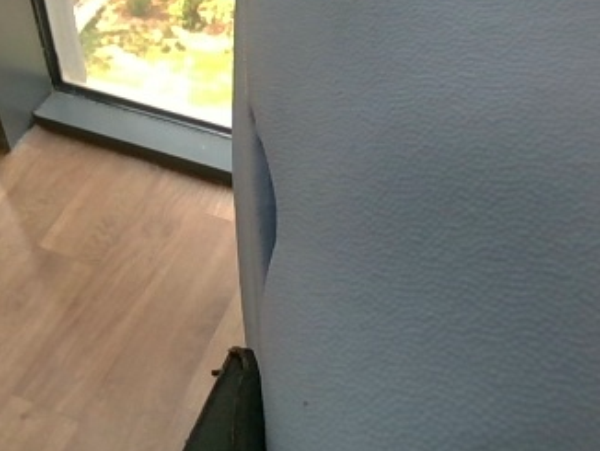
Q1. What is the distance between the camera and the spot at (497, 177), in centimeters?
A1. Roughly 7.0 centimeters.

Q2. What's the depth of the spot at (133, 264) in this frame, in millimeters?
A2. Roughly 1015 millimeters.

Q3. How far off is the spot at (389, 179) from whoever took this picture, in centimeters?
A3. Roughly 7.1 centimeters.

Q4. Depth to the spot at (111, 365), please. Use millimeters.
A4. Roughly 913 millimeters.

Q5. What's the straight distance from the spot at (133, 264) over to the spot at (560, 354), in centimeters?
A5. Roughly 98.4 centimeters.

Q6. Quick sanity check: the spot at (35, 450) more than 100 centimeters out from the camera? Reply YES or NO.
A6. NO.

